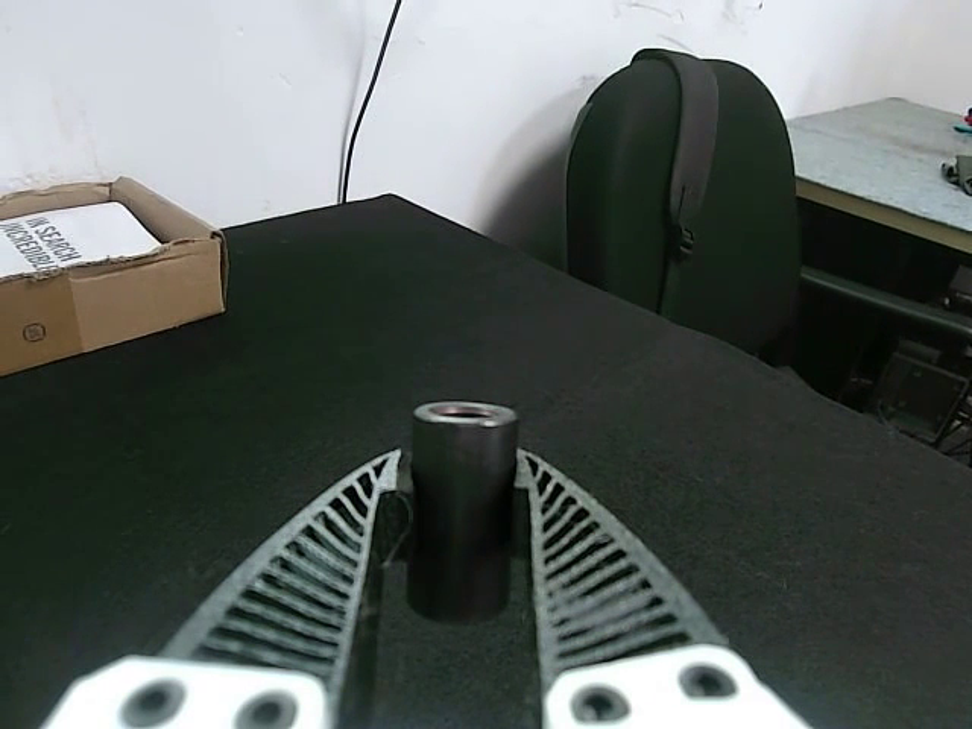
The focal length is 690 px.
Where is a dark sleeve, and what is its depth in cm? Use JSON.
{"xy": [460, 526], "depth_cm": 12.6}
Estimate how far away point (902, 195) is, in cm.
117.3
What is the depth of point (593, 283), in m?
0.778
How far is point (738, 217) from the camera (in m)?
0.965
